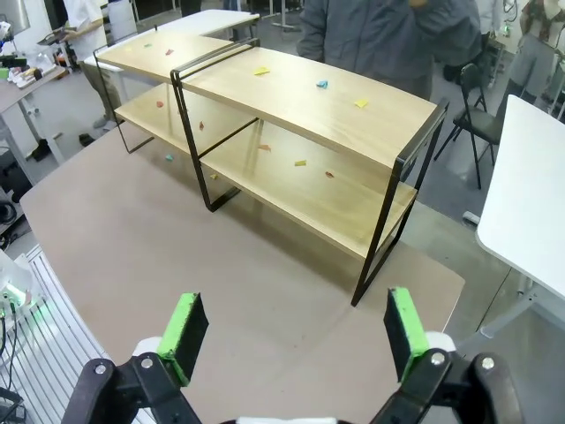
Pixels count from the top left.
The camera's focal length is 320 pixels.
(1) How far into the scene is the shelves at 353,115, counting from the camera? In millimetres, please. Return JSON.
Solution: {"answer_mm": 414}
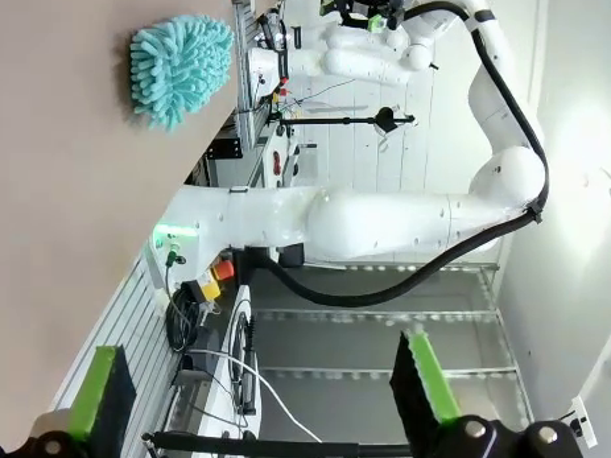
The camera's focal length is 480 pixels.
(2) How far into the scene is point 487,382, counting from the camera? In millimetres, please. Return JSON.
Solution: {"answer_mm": 3741}
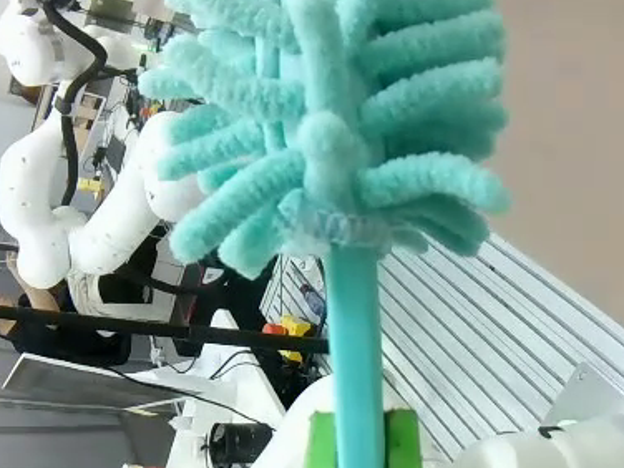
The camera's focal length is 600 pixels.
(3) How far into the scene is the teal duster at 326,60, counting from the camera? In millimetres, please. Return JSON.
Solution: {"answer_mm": 96}
